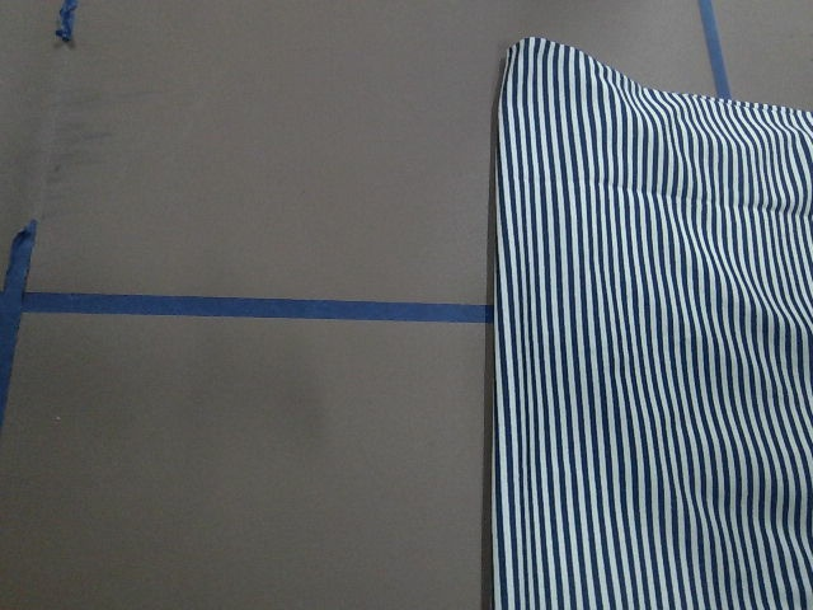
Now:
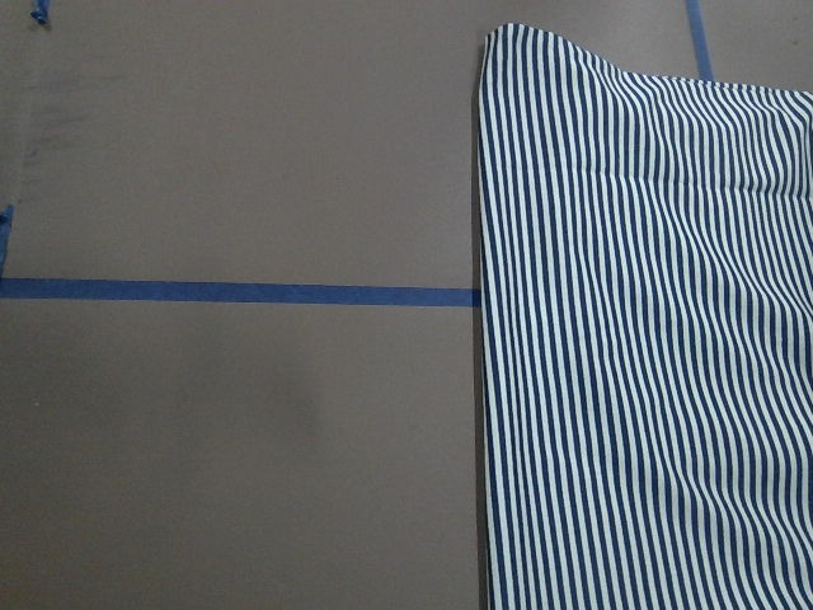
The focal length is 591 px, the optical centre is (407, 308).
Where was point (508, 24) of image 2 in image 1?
[530, 38]
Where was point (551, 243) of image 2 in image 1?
[567, 256]
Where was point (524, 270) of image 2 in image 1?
[538, 283]
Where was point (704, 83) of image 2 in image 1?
[724, 101]
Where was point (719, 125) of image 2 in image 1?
[739, 143]
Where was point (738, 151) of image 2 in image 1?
[757, 170]
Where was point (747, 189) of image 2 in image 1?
[765, 209]
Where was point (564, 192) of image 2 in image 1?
[581, 205]
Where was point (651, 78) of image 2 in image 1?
[671, 95]
